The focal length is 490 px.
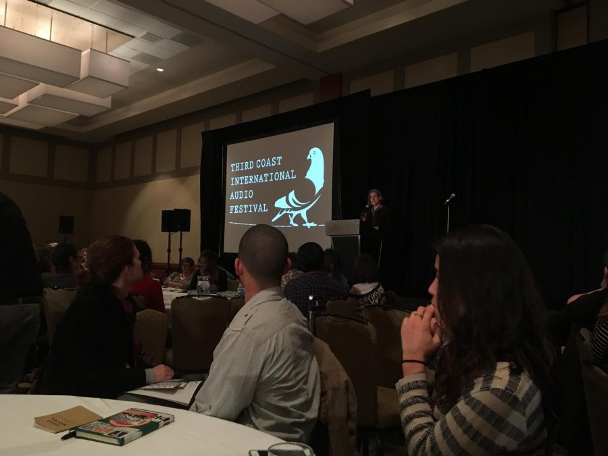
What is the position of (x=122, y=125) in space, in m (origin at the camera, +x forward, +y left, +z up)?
(11.13, 4.11, 2.33)

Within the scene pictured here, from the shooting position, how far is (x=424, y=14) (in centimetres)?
581

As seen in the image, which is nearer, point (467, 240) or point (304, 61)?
point (467, 240)

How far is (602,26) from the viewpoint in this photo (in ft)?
17.6

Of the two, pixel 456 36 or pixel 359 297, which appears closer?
pixel 359 297

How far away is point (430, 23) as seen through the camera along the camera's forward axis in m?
6.00

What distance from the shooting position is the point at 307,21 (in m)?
5.38

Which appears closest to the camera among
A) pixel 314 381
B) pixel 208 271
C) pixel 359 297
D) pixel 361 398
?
pixel 314 381

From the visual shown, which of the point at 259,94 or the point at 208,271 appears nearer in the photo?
the point at 208,271

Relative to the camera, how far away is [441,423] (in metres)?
1.08

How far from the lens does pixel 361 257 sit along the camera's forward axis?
12.6 ft

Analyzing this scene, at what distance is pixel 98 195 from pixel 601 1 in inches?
448

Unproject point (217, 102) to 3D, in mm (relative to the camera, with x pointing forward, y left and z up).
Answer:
(9422, 1664, 2409)

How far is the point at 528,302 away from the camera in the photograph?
3.62 ft

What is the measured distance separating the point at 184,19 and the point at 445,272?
5977 mm

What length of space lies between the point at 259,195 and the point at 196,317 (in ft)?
17.2

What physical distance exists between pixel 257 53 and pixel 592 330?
580 cm

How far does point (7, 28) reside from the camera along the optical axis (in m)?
5.98

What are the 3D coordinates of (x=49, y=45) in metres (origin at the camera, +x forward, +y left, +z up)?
(6.34, 3.28, 2.35)

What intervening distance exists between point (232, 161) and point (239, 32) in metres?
2.89

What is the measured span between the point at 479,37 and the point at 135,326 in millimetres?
5685

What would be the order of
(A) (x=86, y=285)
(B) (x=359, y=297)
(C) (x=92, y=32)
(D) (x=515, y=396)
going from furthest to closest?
1. (C) (x=92, y=32)
2. (B) (x=359, y=297)
3. (A) (x=86, y=285)
4. (D) (x=515, y=396)

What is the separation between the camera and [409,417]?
1156mm
